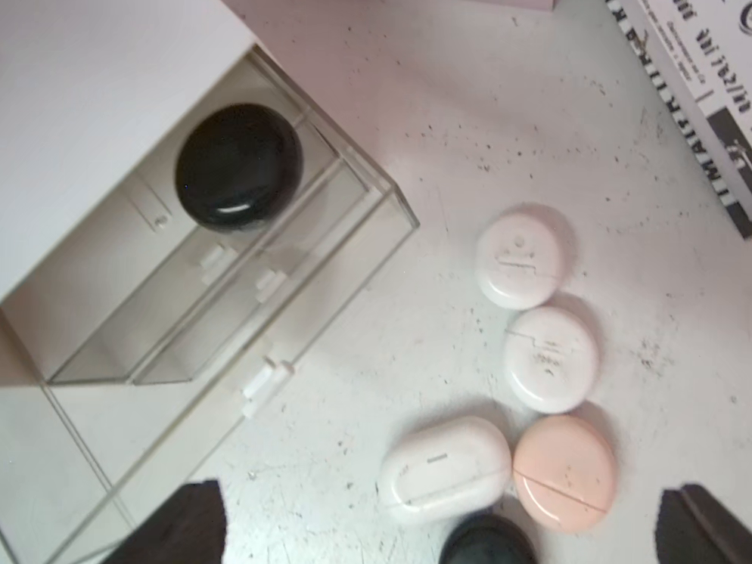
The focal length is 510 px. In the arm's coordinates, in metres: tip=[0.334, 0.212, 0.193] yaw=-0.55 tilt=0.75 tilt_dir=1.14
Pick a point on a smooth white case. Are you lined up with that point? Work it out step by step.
Smooth white case: at (447, 470)
Going straight down, the gripper lands at: (488, 434)
Gap right in the image ≈ -0.021 m
Gap up in the image ≈ -0.016 m
Image right, in the arm's axes = (cos(yaw), sin(yaw)) = (cos(-0.55), sin(-0.55)) = (0.853, -0.523)
Image up, in the arm's axes = (-sin(yaw), cos(yaw)) = (0.523, 0.853)
Move = gap right × image right + gap up × image up = -0.021 × (0.853, -0.523) + (-0.016) × (0.523, 0.853) = (-0.026, -0.003) m
Target = tip + move = (0.334, 0.212) + (-0.026, -0.003) = (0.308, 0.209) m
Distance to move = √((-0.026)² + (-0.003)²) = 0.026 m
Lined up (within 0.02 m)? 0.026 ≥ 0.02, so no
